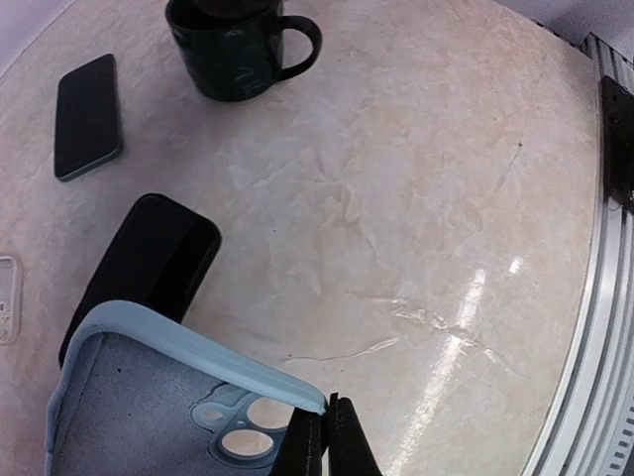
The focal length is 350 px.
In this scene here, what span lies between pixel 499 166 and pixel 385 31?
0.596 ft

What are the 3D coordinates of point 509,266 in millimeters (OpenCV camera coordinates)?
(147, 21, 241)

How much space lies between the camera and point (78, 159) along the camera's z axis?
24.9 centimetres

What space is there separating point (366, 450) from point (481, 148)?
27.5 cm

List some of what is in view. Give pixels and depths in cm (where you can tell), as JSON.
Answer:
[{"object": "beige marbled tabletop", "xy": [416, 198], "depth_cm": 25.5}, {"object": "black slab-shaped phone", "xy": [150, 258], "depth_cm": 22.4}, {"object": "dark glazed mug", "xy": [239, 51], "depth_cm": 22.0}, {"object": "pale blue soft phone case", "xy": [169, 398]}]

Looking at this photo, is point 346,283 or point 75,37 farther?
point 75,37

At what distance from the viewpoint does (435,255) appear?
0.241 meters

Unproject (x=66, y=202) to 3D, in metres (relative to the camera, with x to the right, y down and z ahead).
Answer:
(-0.215, -0.031, 0.246)

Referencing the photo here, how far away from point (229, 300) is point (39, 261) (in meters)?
0.176

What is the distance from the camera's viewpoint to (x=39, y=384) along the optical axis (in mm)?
198

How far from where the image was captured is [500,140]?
0.909ft

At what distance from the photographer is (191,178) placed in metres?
0.255

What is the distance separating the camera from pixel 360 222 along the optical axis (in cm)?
24.7

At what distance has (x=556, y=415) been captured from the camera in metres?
0.203

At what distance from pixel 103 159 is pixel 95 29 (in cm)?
22.5

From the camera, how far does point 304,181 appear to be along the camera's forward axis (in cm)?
25.6

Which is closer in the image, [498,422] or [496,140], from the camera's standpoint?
[498,422]

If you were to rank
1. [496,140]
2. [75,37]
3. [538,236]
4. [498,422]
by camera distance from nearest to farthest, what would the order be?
1. [498,422]
2. [538,236]
3. [496,140]
4. [75,37]
